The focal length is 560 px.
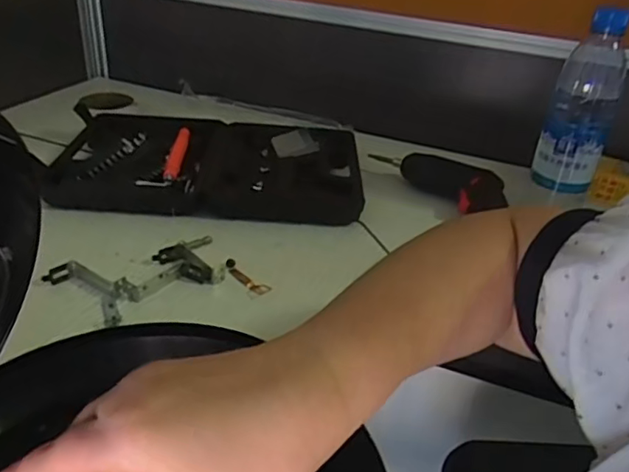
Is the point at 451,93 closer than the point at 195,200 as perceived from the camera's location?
No

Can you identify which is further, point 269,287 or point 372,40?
point 372,40

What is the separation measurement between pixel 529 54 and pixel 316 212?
335mm

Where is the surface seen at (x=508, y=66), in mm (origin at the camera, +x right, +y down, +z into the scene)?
(246, -215, 714)

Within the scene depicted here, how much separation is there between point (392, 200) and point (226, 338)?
1.101ft

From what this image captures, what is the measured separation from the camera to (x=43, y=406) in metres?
0.345

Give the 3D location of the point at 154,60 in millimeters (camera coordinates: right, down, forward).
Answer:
(-247, -272, 870)

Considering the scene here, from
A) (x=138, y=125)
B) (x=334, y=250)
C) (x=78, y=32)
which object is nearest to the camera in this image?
(x=334, y=250)

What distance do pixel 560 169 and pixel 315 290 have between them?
28.9 cm

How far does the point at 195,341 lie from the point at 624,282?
0.259 m

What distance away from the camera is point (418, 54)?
737 mm

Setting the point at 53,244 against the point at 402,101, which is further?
the point at 402,101

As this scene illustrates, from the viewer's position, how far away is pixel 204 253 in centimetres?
53.5

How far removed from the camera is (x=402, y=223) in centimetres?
63.1

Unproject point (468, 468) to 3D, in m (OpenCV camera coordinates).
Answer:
(0.145, 0.219, 0.531)

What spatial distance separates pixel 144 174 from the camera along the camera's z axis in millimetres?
605

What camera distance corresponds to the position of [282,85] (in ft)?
2.876

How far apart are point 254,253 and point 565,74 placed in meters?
0.358

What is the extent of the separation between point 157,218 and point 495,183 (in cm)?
36.7

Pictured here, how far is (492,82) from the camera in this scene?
2.453 ft

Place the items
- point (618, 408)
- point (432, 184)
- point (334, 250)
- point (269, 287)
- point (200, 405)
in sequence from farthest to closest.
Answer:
1. point (432, 184)
2. point (334, 250)
3. point (269, 287)
4. point (618, 408)
5. point (200, 405)

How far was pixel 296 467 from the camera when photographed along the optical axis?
21.0 centimetres

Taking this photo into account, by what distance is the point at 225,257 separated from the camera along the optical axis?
0.524m
